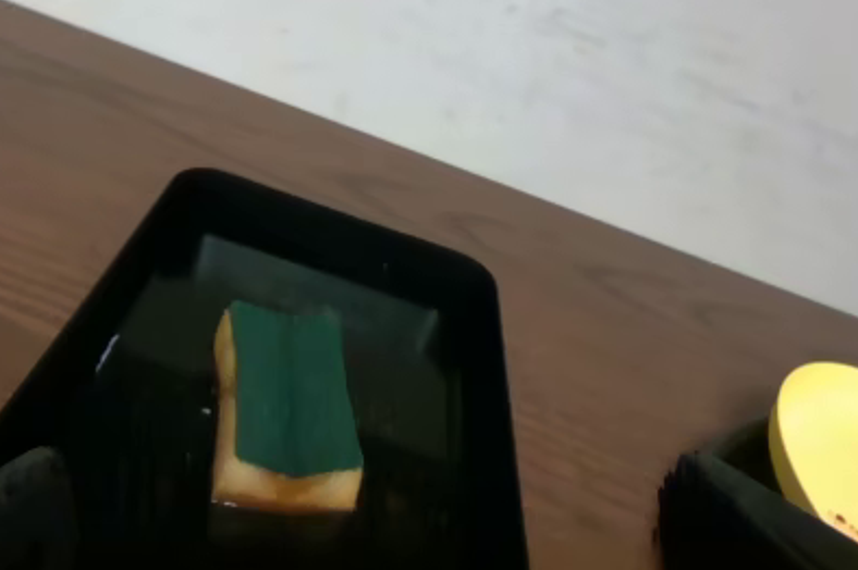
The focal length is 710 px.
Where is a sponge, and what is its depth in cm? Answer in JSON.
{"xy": [288, 457], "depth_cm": 26.9}
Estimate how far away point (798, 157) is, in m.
0.58
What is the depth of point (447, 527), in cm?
29.8
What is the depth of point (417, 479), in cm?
31.4
